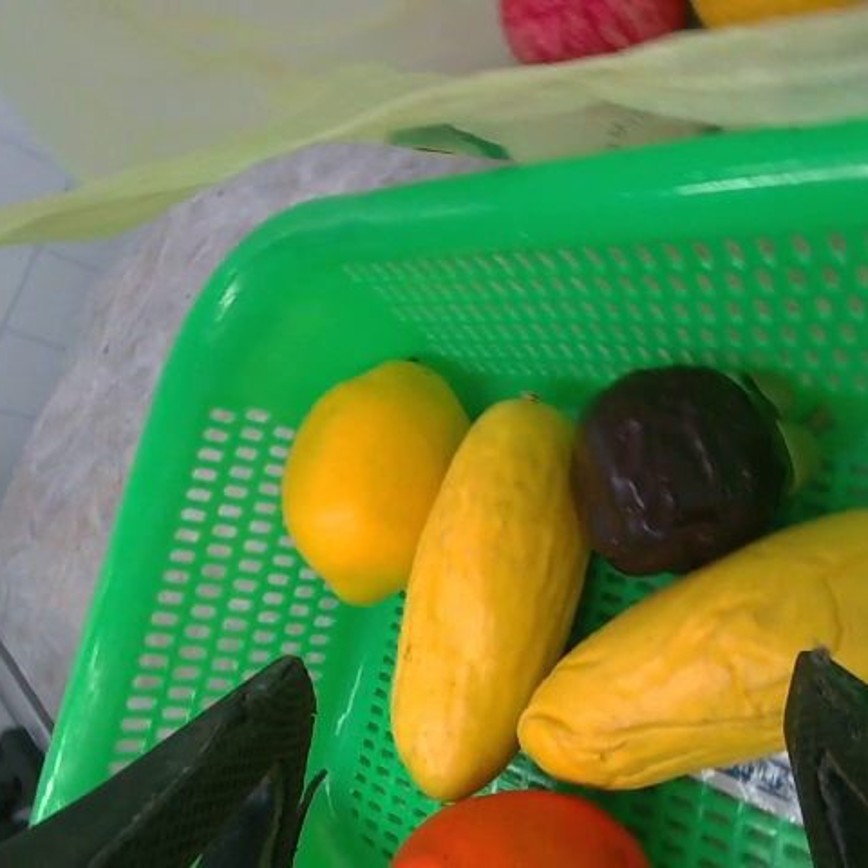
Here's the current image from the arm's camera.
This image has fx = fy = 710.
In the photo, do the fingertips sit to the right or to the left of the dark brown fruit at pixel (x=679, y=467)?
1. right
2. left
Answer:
2
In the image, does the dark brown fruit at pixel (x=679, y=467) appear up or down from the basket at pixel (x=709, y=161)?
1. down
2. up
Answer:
1
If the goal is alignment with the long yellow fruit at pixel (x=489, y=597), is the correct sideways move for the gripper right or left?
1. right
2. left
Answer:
2
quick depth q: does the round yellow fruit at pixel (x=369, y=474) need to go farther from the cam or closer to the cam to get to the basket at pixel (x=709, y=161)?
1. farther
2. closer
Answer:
2
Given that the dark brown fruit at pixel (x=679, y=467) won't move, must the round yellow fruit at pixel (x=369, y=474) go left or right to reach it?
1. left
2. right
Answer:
2
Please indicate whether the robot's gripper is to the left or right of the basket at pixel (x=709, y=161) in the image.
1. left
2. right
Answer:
1
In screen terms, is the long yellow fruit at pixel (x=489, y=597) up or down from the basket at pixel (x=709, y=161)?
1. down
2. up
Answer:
1
